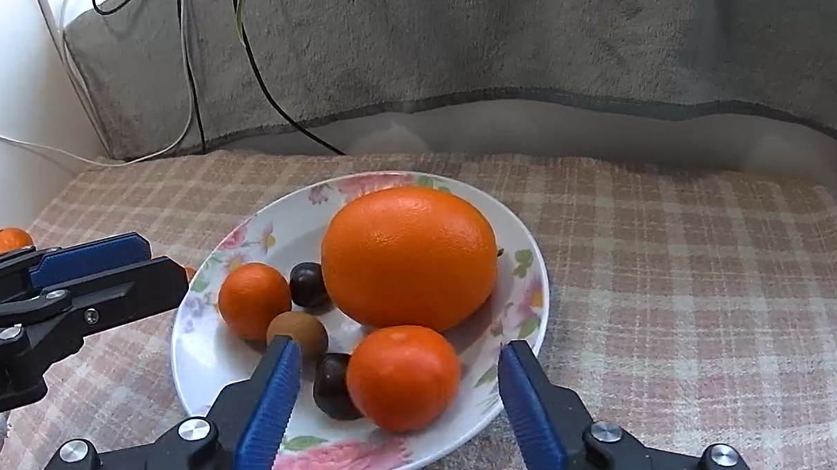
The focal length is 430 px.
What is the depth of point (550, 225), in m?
0.242
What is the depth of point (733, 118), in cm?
23.1
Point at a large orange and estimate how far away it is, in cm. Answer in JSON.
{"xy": [406, 253], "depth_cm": 16.1}
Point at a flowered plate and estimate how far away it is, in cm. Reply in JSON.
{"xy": [321, 450], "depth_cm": 14.5}
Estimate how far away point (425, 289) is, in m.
0.162
